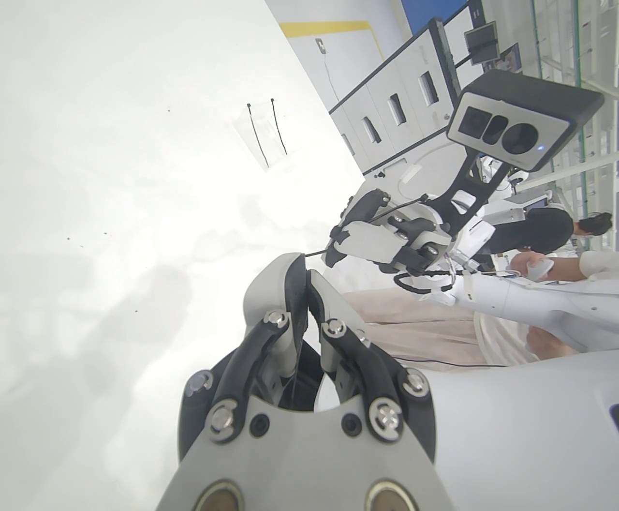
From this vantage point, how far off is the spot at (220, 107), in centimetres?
36.2cm.
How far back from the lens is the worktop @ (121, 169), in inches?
9.9in.
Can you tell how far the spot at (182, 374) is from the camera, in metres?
0.258m.
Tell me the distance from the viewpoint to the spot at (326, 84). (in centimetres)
186.5cm.
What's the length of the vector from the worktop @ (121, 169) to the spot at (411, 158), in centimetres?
114.6cm.
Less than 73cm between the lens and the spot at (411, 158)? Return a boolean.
False
